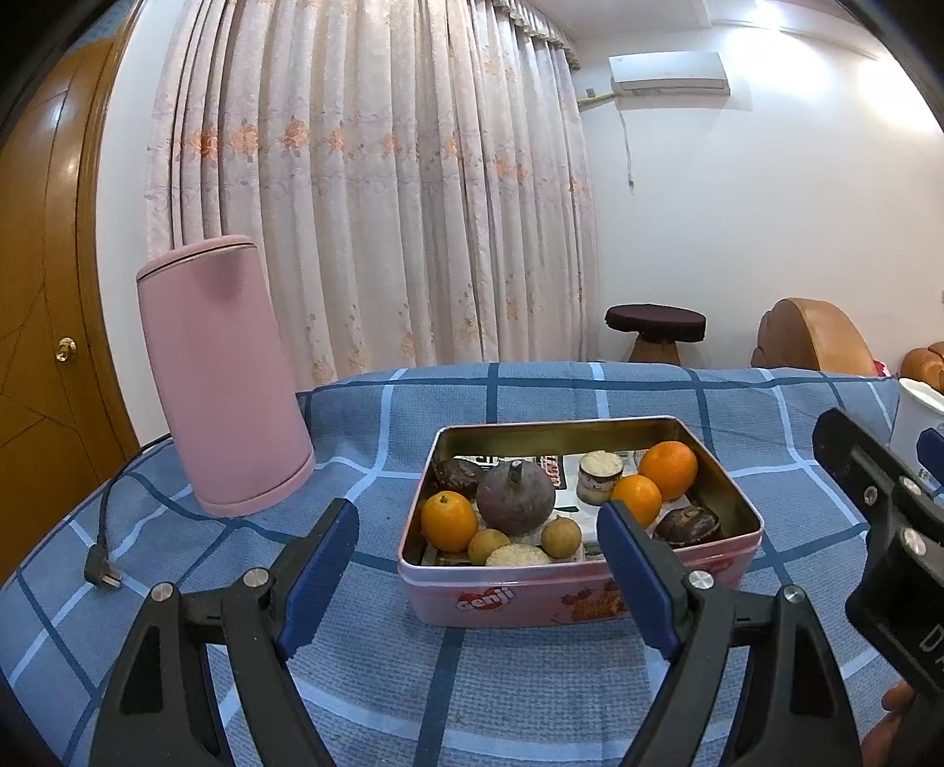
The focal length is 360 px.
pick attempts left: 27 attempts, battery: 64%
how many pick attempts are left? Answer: there are 27 pick attempts left.
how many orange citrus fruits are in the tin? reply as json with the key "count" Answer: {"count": 3}
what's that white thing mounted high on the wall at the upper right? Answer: an air conditioner
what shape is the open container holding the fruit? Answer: it's a rectangle with rounded corners.
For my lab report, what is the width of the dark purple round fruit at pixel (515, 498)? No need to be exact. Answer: 5 cm
